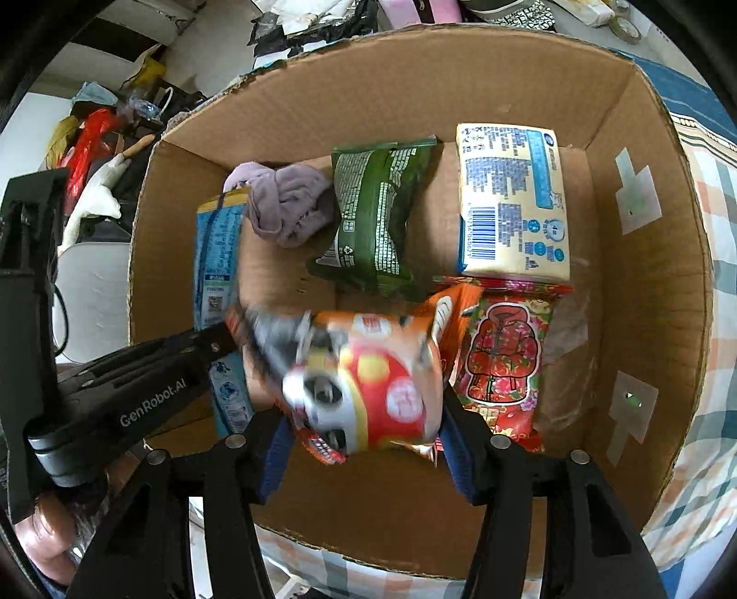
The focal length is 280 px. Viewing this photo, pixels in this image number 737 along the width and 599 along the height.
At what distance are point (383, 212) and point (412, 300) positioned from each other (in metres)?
0.061

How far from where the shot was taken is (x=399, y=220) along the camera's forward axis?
0.163 metres

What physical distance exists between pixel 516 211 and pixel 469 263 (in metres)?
0.037

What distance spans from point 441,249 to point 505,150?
0.263 ft

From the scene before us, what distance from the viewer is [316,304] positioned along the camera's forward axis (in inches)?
8.52

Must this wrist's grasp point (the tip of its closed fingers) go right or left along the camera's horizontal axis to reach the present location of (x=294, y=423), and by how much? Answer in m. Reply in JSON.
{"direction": "left", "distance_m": 0.026}

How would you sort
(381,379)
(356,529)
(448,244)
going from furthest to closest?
(448,244) → (356,529) → (381,379)

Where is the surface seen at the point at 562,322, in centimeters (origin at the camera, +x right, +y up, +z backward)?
(12.9, -0.6, -15.5)

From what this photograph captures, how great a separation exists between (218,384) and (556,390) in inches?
8.70

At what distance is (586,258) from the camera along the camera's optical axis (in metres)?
0.146

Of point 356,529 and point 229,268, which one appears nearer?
point 356,529

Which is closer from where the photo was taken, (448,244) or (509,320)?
(509,320)

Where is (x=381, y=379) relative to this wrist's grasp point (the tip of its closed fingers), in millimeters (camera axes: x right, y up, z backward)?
(4, 16, 45)

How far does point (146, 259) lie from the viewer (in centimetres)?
16.8

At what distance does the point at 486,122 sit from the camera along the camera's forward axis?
14.4cm

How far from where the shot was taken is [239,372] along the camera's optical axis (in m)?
0.163

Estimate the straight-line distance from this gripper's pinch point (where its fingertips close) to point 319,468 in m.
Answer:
0.084

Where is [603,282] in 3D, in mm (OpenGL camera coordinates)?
(159, 21, -141)

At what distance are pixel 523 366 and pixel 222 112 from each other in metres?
0.249

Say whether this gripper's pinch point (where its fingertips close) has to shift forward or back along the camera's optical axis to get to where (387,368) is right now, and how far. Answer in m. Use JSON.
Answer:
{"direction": "back", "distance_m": 0.043}

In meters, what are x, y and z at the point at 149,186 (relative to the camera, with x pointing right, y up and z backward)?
(-0.169, 0.099, -0.157)

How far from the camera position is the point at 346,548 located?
0.099 m

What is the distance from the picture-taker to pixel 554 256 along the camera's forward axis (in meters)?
0.119

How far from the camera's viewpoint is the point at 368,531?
11.2cm

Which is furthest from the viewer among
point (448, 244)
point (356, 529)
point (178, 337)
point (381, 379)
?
point (448, 244)

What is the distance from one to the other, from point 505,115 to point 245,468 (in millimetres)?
220

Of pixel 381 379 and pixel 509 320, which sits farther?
pixel 509 320
